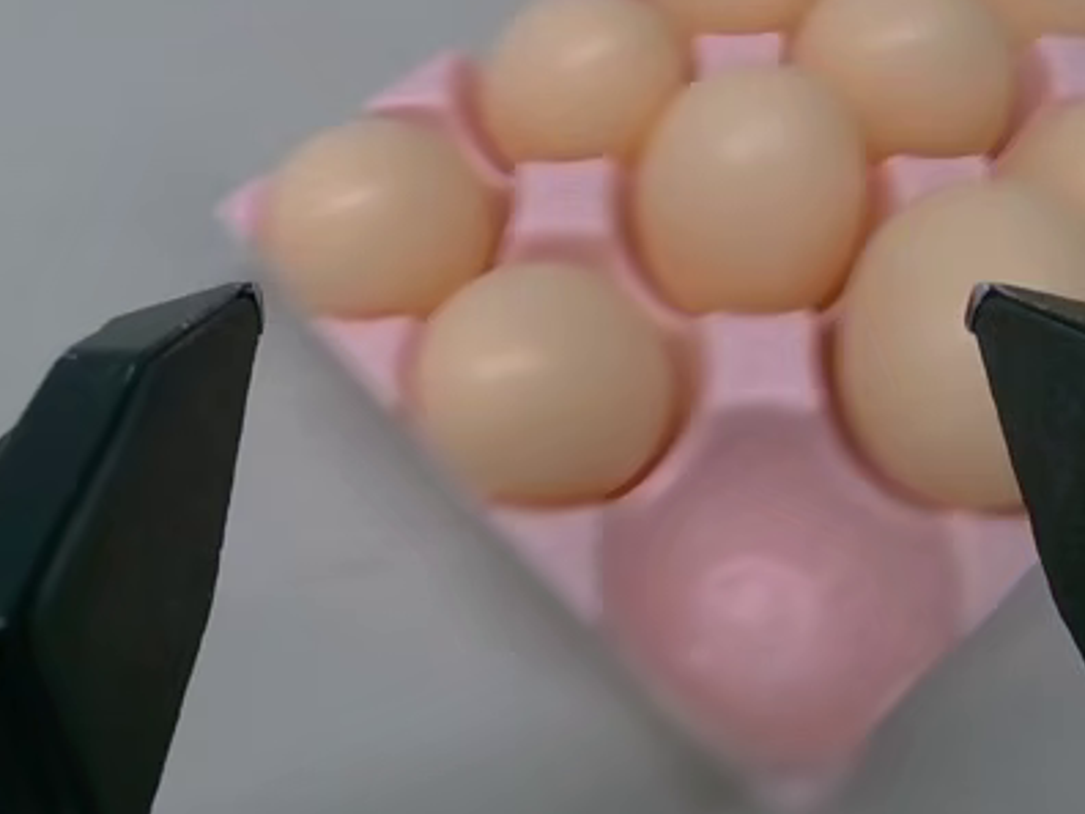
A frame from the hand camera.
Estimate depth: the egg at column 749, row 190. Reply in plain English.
It's roughly 16.9 cm from the lens.
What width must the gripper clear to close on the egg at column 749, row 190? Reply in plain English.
Close to 3.7 cm.
